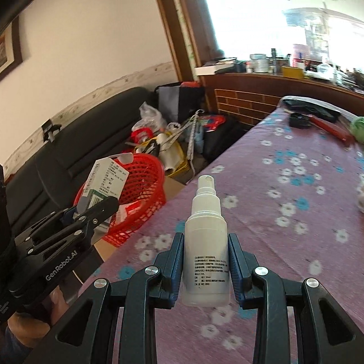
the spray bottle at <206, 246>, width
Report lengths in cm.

2.8

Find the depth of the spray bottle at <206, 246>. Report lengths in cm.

10.2

